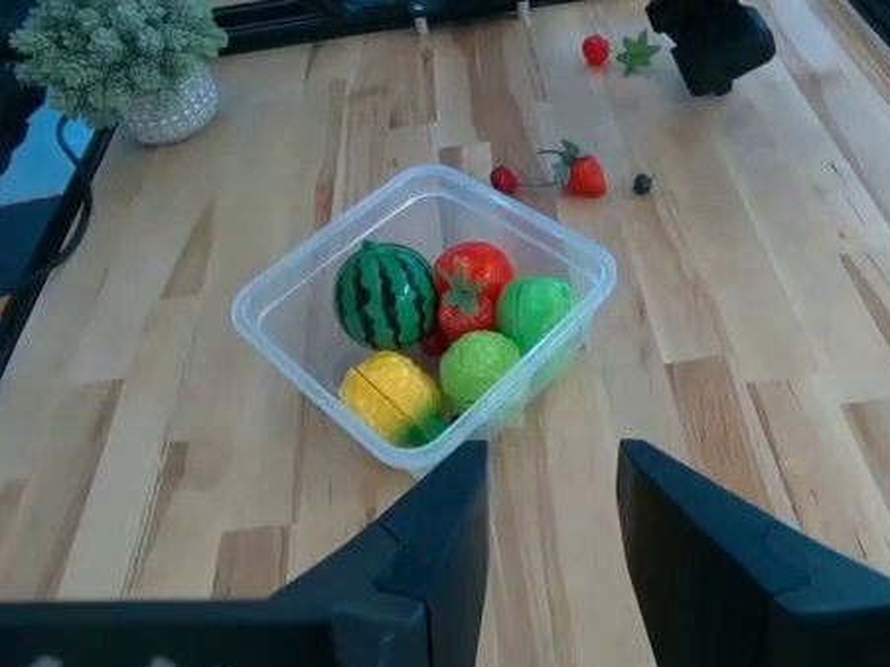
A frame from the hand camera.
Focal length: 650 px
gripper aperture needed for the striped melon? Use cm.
5.8 cm, roughly.
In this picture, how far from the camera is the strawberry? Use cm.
That's 49.8 cm.
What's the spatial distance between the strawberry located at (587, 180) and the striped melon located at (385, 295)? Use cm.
approx 20.7 cm
